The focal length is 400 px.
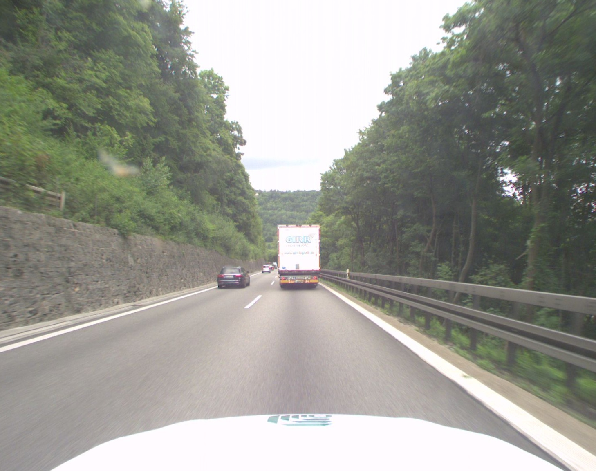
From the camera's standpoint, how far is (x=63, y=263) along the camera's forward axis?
12035mm

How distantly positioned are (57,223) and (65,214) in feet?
6.13

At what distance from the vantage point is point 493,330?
236 inches

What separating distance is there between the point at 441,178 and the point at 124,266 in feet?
57.9

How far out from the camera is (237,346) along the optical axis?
7.21 metres

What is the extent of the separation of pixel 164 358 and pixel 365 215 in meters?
38.6

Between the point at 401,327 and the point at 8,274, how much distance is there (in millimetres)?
9641

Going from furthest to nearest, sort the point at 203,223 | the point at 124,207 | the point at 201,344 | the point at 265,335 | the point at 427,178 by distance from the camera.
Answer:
the point at 203,223
the point at 427,178
the point at 124,207
the point at 265,335
the point at 201,344

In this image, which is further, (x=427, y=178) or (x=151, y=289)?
(x=427, y=178)

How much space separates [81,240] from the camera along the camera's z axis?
1352 centimetres

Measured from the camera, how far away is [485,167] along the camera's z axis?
59.6ft

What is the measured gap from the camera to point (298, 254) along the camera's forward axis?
23.2 m

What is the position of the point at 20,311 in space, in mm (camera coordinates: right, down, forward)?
(-6856, 1870, 9620)

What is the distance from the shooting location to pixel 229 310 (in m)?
13.1

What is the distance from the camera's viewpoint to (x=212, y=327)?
958 cm

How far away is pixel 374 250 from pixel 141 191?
23.6 meters

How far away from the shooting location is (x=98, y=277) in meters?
13.9

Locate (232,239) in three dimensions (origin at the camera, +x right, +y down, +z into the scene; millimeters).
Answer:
(-8289, 540, 50423)

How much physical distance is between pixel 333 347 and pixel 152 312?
7.88 metres

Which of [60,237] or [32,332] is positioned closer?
[32,332]

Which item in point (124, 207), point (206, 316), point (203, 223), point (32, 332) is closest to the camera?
point (32, 332)

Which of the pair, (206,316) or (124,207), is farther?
(124,207)

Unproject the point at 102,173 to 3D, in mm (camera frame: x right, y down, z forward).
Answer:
(-9219, -2826, 18887)
